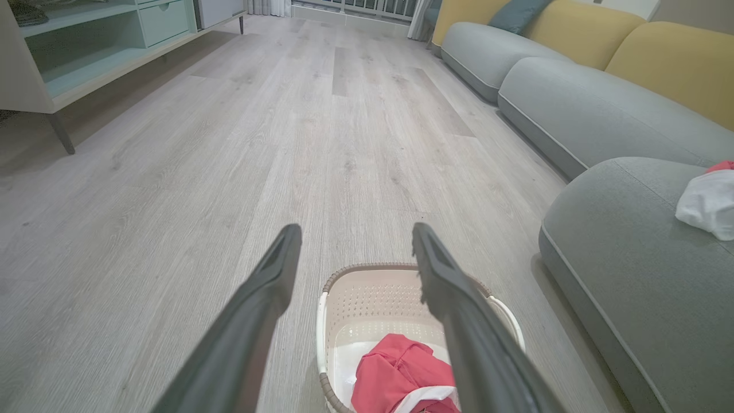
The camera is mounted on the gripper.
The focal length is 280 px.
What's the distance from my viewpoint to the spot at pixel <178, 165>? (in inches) 34.6
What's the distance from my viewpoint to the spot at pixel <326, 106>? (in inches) 56.5
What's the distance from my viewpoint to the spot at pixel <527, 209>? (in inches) 39.2
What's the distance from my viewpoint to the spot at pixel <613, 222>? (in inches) 21.2
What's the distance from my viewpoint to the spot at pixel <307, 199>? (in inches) 33.6
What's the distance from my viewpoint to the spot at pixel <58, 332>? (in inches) 18.6
